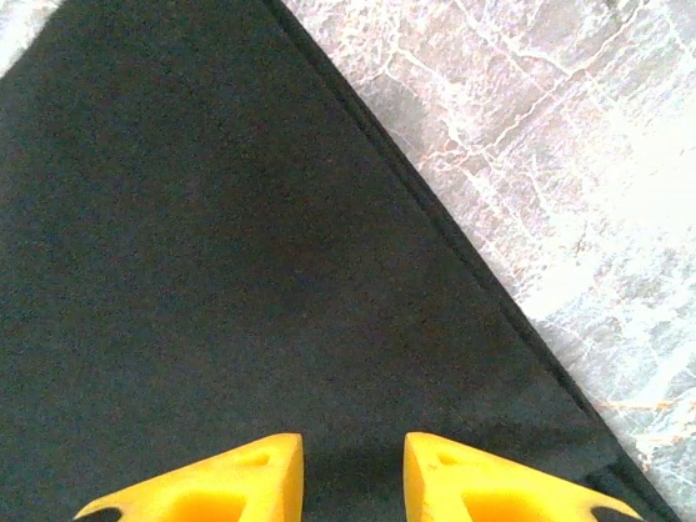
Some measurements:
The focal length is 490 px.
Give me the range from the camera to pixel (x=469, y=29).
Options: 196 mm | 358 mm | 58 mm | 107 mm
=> 107 mm
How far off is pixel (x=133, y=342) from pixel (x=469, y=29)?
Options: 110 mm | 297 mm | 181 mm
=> 110 mm
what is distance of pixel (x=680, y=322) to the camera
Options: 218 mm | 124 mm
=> 124 mm
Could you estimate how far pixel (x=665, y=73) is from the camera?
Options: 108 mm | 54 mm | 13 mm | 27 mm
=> 108 mm
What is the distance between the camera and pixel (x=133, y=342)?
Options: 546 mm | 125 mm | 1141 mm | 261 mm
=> 125 mm
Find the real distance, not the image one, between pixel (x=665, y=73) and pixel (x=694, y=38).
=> 9 mm
